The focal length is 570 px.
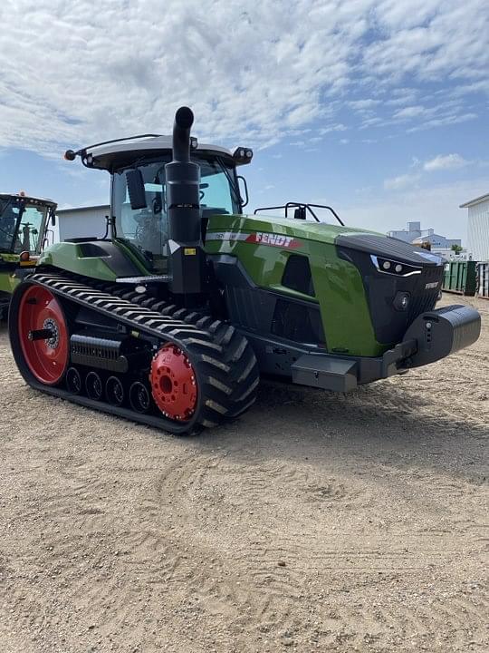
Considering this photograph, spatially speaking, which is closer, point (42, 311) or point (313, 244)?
point (313, 244)

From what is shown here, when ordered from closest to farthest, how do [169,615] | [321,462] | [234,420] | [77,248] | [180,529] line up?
[169,615] → [180,529] → [321,462] → [234,420] → [77,248]

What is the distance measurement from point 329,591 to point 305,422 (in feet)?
8.54

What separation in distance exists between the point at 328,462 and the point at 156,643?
2197mm

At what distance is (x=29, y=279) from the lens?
6.58 m

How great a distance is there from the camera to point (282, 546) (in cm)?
315

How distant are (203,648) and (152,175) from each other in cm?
444

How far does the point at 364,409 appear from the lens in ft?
18.7

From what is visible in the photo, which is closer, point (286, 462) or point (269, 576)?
point (269, 576)

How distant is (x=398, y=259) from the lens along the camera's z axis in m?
4.59

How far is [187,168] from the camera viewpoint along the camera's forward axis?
5.11m

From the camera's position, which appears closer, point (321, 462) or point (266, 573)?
point (266, 573)

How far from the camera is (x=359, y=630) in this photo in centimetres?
246

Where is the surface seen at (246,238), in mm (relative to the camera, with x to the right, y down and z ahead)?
(21, -814, 5273)

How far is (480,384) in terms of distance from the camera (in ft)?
21.9

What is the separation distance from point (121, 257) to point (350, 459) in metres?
3.19

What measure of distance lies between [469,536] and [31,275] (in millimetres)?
5508

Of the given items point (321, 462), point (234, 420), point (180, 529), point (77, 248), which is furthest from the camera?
point (77, 248)

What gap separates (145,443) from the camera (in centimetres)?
478

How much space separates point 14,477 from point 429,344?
3337mm

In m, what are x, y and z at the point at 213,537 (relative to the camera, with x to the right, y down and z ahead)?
(-0.18, 1.21, 3.26)

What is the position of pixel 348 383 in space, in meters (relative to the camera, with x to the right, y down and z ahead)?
(0.84, 0.46, 4.56)

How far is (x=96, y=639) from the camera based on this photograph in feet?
8.03
